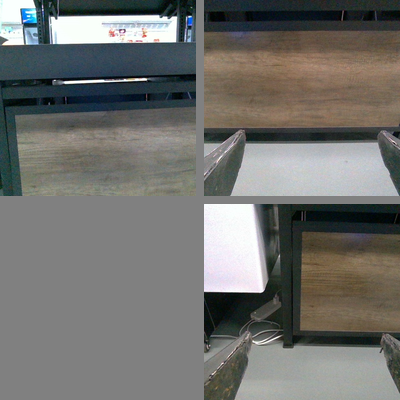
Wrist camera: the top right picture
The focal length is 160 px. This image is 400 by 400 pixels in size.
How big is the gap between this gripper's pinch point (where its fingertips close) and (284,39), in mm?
474

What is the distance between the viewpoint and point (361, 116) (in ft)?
2.246

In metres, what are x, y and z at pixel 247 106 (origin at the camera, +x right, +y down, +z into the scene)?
(-0.221, 0.035, 0.646)

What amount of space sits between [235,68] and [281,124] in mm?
292

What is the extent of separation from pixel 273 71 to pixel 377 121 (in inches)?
19.06

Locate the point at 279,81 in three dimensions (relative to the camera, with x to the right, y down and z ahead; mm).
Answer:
(-81, -62, 592)

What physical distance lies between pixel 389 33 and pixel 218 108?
676mm

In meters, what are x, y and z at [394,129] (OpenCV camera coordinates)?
(0.408, 0.142, 0.723)

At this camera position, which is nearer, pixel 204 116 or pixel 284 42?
pixel 284 42

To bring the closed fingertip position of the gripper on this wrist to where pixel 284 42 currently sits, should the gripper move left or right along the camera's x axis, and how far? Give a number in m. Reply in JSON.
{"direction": "left", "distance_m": 0.061}

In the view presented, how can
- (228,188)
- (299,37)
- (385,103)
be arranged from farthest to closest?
(385,103), (299,37), (228,188)

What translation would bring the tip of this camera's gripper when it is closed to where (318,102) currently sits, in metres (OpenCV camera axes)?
(0.061, -0.005, 0.544)

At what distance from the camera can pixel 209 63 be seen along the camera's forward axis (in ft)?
1.806

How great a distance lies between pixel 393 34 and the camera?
1.716ft

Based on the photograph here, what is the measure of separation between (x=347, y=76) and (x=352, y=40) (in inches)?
4.83

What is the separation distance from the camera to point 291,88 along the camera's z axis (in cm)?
60.9

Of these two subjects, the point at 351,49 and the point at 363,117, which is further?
the point at 363,117

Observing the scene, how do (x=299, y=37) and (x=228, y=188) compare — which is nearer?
(x=228, y=188)

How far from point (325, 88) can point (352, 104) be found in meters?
0.133

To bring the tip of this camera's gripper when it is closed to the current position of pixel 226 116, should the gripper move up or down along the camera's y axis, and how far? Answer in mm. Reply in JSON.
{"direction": "down", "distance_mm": 54}

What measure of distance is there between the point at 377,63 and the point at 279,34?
1.133 ft

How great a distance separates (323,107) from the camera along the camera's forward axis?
2.153 ft

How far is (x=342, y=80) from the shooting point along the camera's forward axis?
597mm

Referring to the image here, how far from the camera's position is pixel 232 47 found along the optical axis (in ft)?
1.734

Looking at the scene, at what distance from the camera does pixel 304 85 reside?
23.82 inches

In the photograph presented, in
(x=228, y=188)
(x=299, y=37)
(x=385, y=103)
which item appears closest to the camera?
(x=228, y=188)

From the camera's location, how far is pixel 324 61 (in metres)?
0.560
